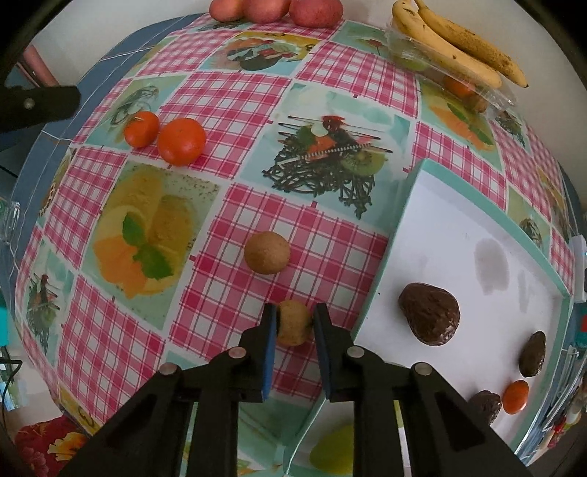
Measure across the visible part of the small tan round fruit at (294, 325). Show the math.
Physical size ≈ 2.7 cm
Endpoints: (294, 347), (295, 299)
Apparent size = √((295 − 294)² + (347 − 299)²) = 48 px
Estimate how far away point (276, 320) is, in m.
0.113
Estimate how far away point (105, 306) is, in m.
0.135
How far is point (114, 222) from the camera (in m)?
0.149
